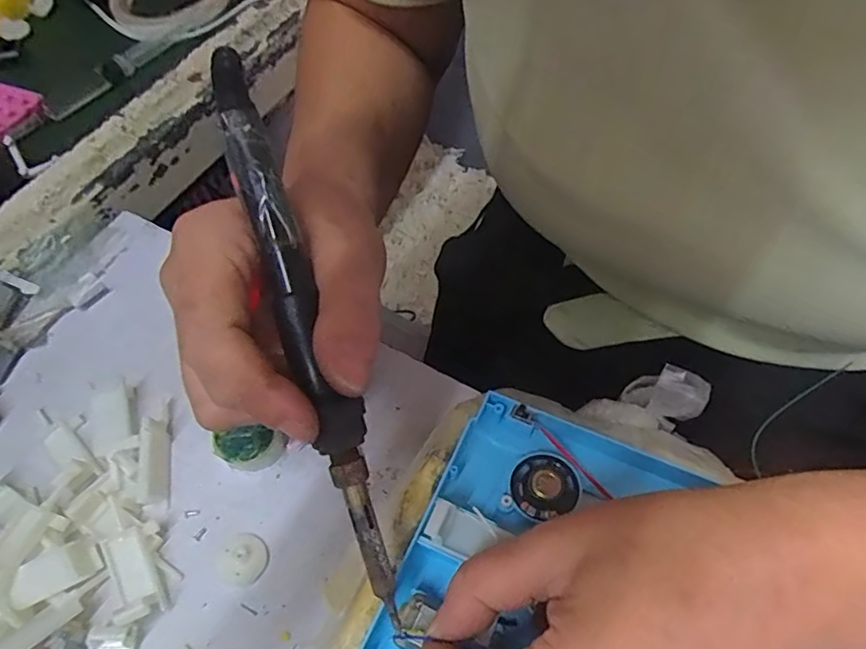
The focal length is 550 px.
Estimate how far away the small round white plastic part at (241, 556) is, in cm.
26.0
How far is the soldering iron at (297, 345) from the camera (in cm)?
18.7
